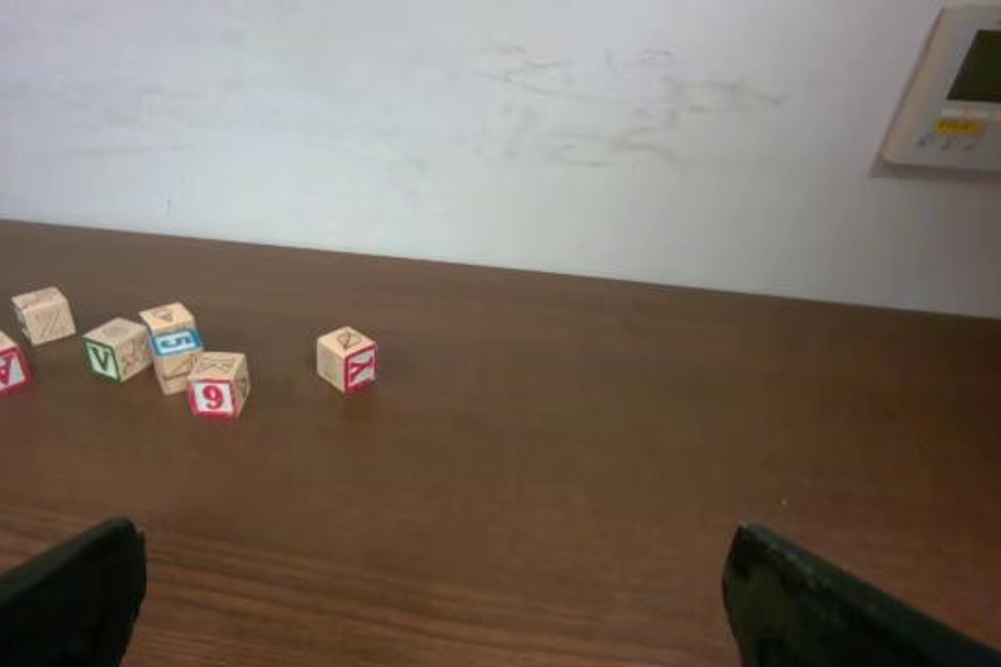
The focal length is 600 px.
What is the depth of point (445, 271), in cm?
61.5
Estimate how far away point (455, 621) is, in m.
0.27
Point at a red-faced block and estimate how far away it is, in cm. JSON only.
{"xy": [345, 358], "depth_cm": 40.6}
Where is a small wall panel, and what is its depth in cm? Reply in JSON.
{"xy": [972, 84], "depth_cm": 49.6}
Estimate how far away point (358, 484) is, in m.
0.34
